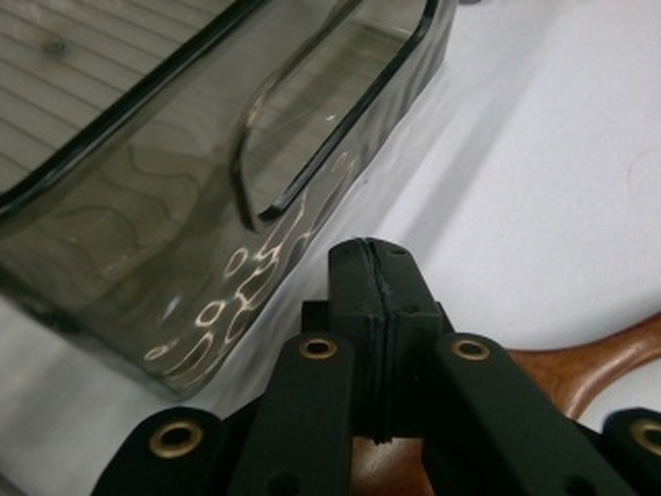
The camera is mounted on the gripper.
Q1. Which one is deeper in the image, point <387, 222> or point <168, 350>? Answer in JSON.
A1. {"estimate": "point <387, 222>"}

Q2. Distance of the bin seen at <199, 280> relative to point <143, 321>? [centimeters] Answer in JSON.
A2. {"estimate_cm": 1.2}

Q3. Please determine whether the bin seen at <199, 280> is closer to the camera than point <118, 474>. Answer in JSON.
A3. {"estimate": false}

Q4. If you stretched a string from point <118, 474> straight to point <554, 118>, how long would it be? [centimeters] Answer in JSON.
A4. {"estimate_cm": 15.9}

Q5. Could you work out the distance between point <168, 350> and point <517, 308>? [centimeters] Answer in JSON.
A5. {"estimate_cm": 8.7}

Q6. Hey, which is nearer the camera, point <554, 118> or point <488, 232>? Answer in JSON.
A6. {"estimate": "point <488, 232>"}

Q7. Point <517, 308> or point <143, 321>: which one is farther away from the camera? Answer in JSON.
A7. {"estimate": "point <517, 308>"}

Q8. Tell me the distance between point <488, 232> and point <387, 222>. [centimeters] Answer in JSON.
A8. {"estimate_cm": 2.9}

